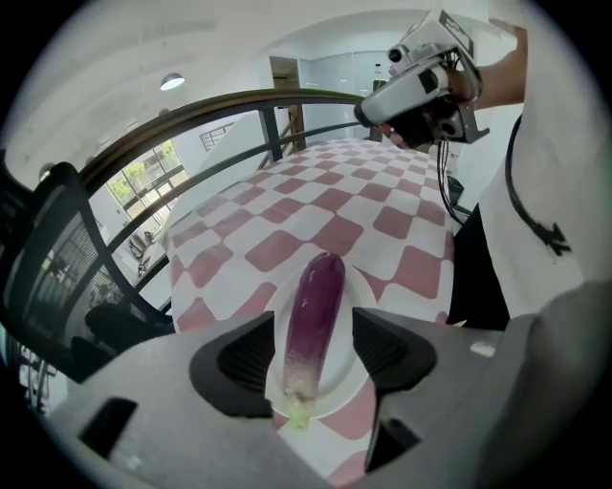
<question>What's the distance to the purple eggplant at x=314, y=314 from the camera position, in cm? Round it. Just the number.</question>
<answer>11</answer>
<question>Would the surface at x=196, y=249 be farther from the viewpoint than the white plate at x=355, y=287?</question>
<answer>yes</answer>
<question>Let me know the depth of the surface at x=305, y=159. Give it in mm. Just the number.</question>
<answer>513</answer>
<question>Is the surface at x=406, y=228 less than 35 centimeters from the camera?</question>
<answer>yes</answer>
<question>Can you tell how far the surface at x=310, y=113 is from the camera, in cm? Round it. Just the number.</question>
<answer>312</answer>
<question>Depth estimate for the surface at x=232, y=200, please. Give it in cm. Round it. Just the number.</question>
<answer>36</answer>
